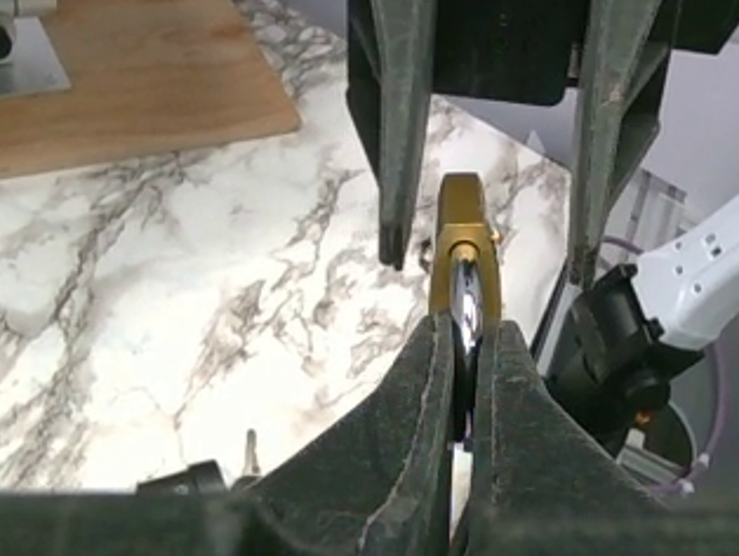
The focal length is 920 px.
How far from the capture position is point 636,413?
634 mm

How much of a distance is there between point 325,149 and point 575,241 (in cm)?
63.0

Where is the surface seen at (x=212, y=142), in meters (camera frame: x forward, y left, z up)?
(0.771, 0.124, 0.111)

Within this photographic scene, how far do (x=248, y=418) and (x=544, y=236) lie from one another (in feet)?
1.08

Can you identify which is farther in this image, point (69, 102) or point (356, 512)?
point (69, 102)

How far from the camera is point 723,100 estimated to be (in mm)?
825

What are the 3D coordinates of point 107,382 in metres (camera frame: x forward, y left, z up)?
(0.633, 0.167, -0.067)

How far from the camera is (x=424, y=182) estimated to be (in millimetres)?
825

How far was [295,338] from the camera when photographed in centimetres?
69.3

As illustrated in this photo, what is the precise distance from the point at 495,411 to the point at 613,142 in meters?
0.10

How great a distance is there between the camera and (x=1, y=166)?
27.30 inches

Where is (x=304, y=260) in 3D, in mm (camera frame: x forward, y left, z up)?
(736, 48, 15)

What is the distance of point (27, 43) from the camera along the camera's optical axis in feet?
2.48

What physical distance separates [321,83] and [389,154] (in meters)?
0.68

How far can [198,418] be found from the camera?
63.6 centimetres

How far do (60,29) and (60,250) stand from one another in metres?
0.21

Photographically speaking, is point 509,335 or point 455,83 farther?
point 455,83

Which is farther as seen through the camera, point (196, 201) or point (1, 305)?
point (196, 201)

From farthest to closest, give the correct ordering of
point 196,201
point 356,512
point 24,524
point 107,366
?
point 196,201 > point 107,366 > point 356,512 > point 24,524

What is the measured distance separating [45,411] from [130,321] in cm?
8.2

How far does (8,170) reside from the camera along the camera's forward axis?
0.69 m

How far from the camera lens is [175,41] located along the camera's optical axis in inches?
32.05

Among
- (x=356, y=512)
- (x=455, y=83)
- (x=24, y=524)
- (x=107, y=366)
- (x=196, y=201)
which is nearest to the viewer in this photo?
(x=24, y=524)
